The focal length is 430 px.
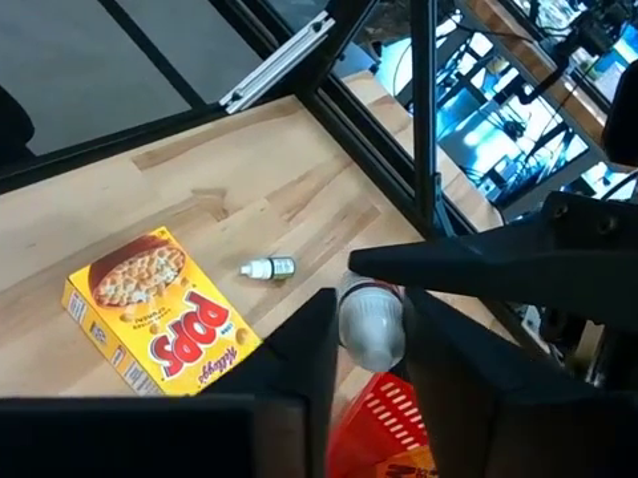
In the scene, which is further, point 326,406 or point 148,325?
point 148,325

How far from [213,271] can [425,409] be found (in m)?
0.298

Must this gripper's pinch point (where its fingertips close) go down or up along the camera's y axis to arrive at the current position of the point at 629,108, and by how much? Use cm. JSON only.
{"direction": "up", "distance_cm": 6.1}

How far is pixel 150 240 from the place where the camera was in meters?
0.303

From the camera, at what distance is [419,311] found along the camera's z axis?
0.090 m

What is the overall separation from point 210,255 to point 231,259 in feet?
0.062

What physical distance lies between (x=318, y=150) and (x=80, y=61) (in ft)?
4.178

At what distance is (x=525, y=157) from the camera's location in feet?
7.522

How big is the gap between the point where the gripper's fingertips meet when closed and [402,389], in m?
0.254

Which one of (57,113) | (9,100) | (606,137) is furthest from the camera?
(57,113)

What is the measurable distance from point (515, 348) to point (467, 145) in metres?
2.625

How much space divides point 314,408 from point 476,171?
250.1 centimetres

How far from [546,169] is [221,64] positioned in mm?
1654

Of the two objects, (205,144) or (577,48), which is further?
(577,48)

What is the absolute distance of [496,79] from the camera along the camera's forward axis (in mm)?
2677

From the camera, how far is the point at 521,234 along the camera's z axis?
0.134m

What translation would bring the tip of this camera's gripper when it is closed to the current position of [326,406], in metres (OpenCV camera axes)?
(-0.014, 0.015, -0.026)

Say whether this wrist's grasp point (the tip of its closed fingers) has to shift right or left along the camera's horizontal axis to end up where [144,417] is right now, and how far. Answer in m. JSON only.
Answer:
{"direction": "left", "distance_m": 0.029}

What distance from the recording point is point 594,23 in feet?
4.247

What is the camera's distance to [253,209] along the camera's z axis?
418 millimetres

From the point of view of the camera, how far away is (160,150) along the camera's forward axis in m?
0.398

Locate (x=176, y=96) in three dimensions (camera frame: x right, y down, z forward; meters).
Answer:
(-0.505, -0.508, 1.547)

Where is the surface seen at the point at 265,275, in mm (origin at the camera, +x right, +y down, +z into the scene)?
(-46, 31, 374)

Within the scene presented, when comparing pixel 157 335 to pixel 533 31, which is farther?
pixel 533 31

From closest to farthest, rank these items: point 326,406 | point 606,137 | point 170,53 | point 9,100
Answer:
point 326,406
point 606,137
point 9,100
point 170,53

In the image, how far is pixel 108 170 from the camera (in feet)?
1.189

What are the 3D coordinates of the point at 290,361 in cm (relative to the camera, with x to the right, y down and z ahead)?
(-0.4, 1.9, 6.8)
